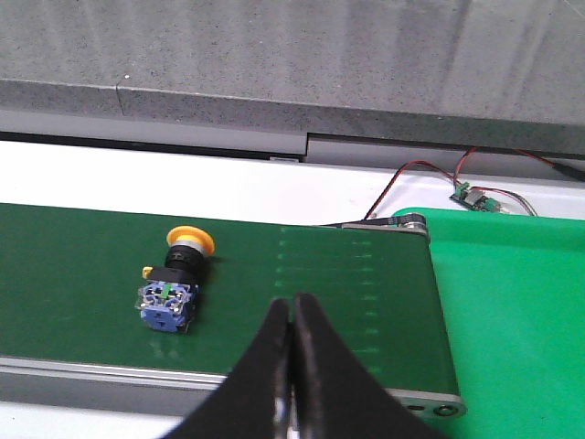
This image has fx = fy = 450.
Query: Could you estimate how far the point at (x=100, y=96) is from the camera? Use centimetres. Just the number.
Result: 53.6
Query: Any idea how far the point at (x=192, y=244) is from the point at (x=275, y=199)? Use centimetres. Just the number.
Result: 19.8
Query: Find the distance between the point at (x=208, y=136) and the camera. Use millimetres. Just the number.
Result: 586
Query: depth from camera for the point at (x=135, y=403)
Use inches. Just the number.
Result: 13.3
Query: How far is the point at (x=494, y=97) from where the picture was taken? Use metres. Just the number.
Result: 0.549
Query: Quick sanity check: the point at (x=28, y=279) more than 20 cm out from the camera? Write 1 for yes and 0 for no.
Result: 1
